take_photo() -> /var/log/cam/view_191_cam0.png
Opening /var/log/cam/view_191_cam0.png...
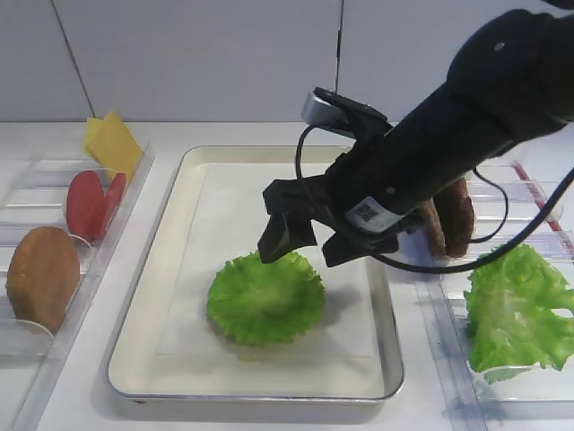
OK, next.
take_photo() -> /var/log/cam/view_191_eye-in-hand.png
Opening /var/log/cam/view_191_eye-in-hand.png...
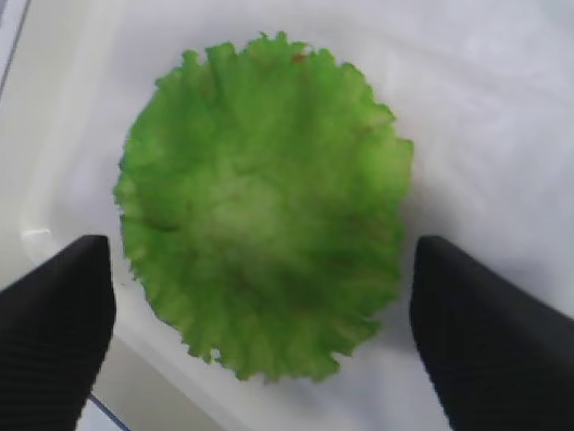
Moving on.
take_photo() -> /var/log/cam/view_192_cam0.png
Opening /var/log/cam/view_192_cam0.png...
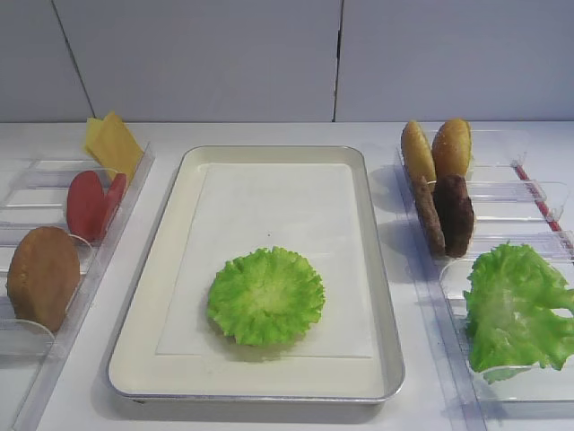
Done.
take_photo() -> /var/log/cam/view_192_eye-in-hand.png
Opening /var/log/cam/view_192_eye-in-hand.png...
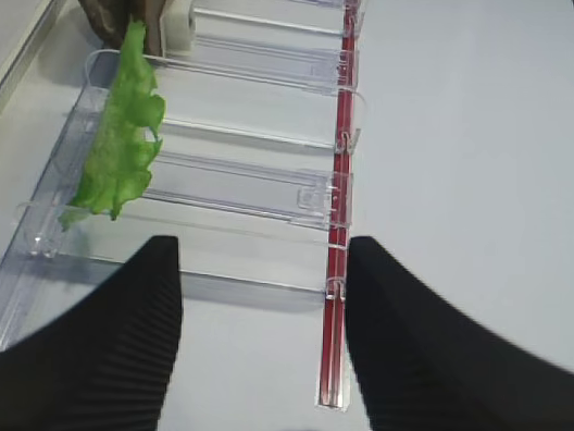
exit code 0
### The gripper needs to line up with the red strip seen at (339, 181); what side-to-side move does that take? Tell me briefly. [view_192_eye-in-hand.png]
Roughly 4.9 cm right for the red strip seen at (339, 181).

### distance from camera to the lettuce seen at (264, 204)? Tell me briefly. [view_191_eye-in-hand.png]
Somewhere near 18.0 cm.

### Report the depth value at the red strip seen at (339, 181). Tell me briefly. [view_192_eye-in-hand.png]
The camera is 34.7 cm from the red strip seen at (339, 181).

